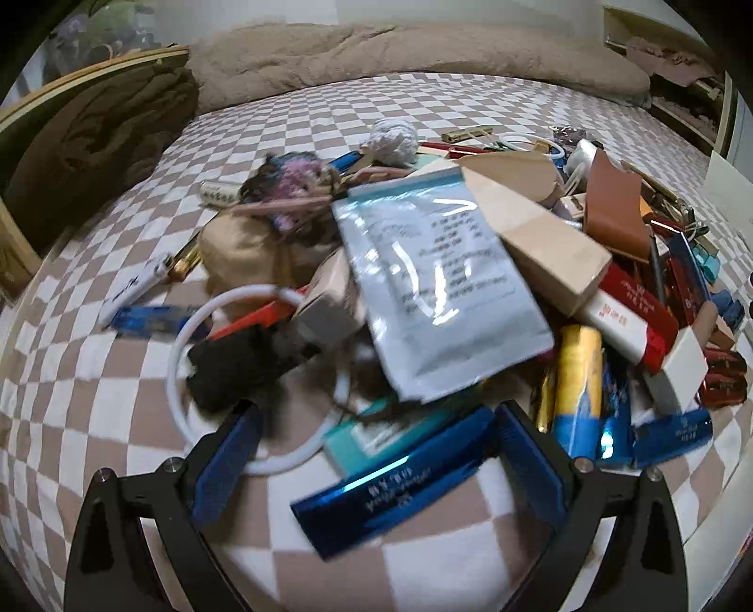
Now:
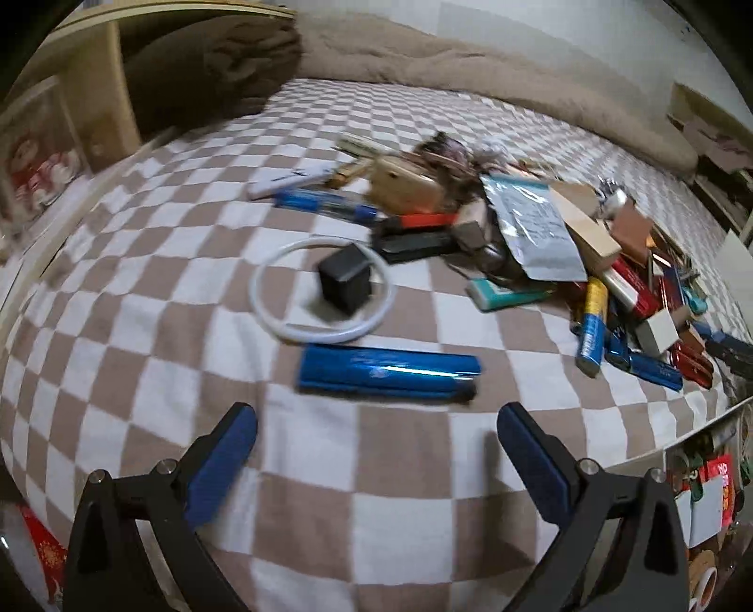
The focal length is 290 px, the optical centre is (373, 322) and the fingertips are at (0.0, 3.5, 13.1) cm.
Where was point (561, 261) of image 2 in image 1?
[496, 333]
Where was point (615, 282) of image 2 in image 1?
[608, 320]
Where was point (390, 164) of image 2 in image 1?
[209, 233]
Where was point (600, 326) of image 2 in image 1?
[583, 428]
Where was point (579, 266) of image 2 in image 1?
[535, 327]
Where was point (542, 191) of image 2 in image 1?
[454, 189]
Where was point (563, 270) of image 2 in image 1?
[502, 349]
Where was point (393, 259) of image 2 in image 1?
[213, 407]
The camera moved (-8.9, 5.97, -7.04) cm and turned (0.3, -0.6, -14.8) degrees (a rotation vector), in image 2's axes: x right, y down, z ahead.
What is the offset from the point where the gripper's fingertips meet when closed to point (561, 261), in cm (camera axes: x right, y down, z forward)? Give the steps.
Match in image 1: (496, 333)
Lens distortion: too large to triangulate
Depth ≈ 16.8 cm
Right of the camera ≈ 13.1 cm
Down from the camera ≈ -4.3 cm
Offset = (right, down, depth) − fingertips = (13.1, -4.3, 16.8) − (0.0, 3.5, 13.1) = (13.1, -7.8, 3.7) cm
If I closed now, would that point be between the fingertips? no
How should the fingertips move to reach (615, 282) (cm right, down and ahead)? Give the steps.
Match in image 1: (608, 320)
Lens distortion: too large to triangulate
Depth ≈ 16.8 cm
Right of the camera ≈ 19.2 cm
Down from the camera ≈ -3.2 cm
Offset = (right, down, depth) − fingertips = (19.2, -3.2, 16.8) − (0.0, 3.5, 13.1) = (19.2, -6.7, 3.7) cm
If I closed now, would that point be between the fingertips? no
